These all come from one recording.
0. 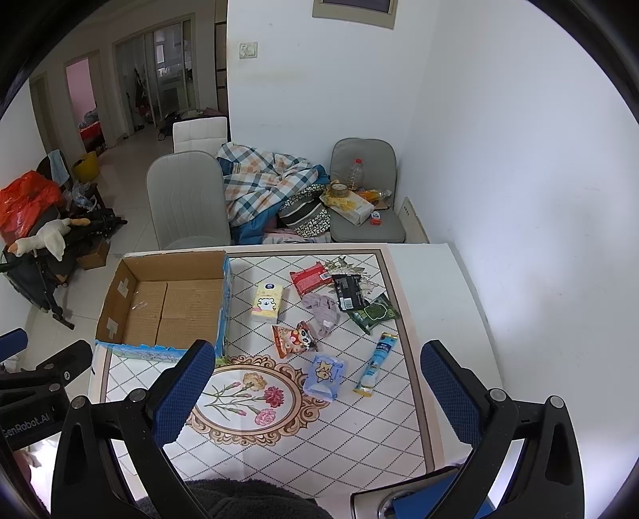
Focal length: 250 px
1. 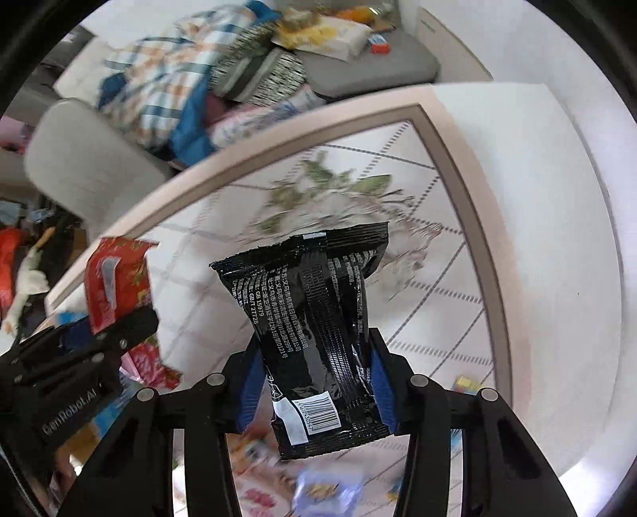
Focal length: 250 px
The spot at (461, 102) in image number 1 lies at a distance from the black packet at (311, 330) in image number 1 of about 278 millimeters.
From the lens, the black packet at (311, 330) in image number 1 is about 100 millimeters away.
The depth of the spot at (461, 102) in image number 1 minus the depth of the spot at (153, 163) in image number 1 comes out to -349 millimeters.
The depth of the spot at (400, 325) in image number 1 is 197 millimeters.
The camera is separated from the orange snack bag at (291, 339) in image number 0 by 516 millimeters.
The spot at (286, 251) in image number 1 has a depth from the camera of 107 millimeters.
